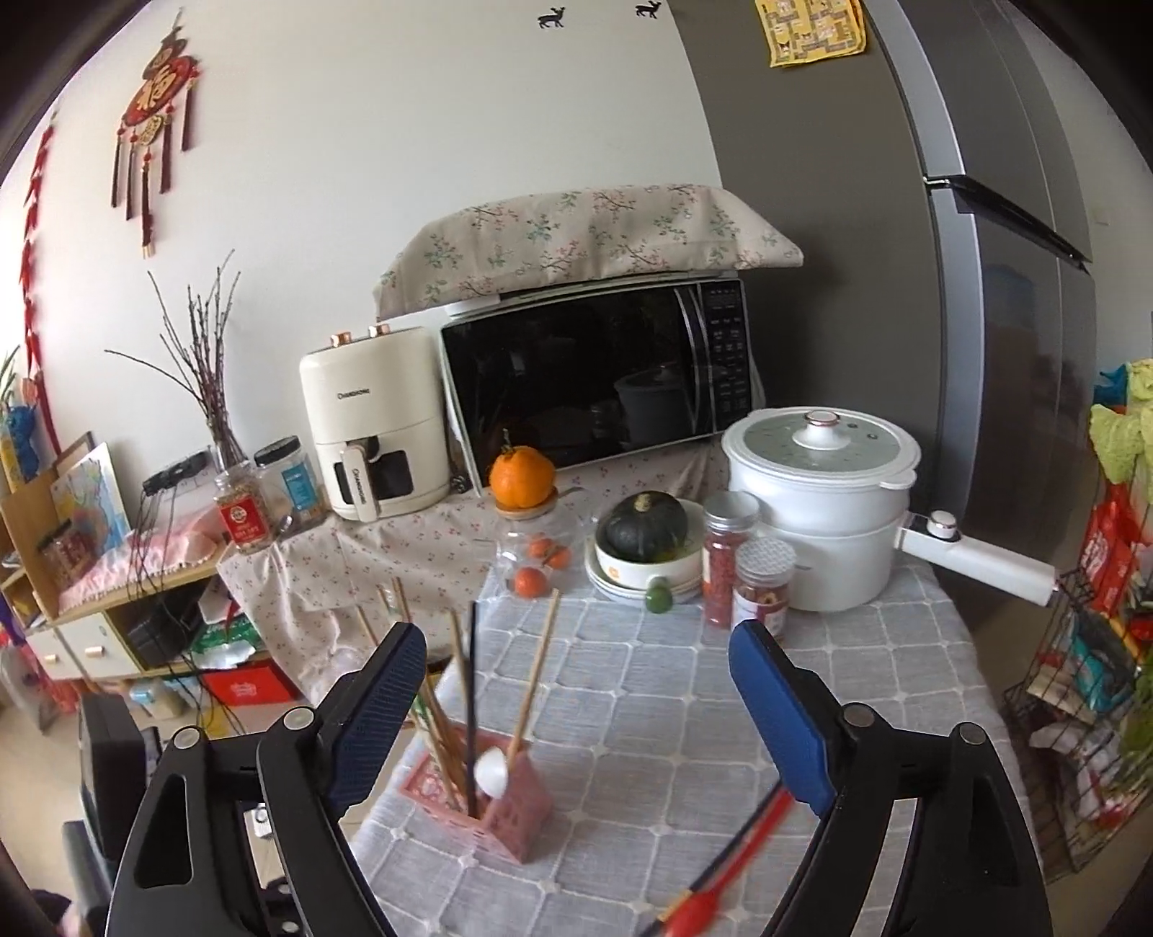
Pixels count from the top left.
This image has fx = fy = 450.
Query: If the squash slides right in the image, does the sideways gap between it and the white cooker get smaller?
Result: yes
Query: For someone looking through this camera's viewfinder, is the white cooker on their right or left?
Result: right
